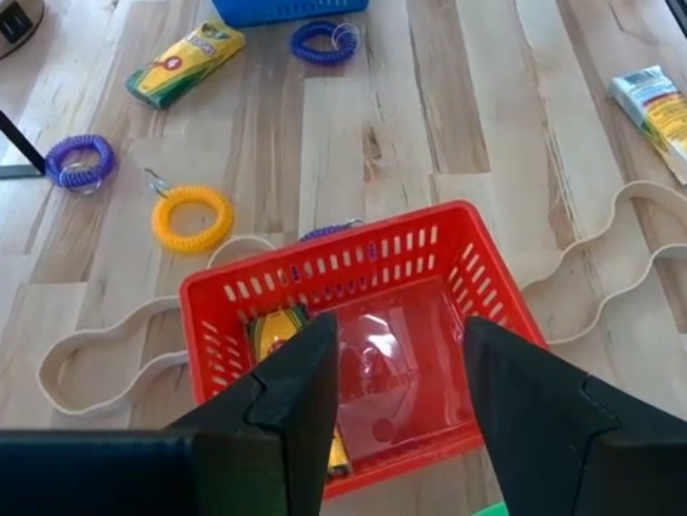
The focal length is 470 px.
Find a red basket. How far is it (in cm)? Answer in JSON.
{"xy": [414, 270], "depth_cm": 27.1}
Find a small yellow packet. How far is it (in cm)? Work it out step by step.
Location: (159, 83)
Edge pixels: (173, 46), (199, 81)
Span in the image = √((199 − 173)² + (81 − 46)²) = 44 px
Actual span ≈ 3.5 cm
Distance from the camera = focal length × actual span ÷ span in the image = 470 × 3.5 ÷ 44 = 37.4 cm
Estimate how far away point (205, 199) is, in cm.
30.9
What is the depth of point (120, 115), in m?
0.36
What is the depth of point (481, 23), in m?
0.40
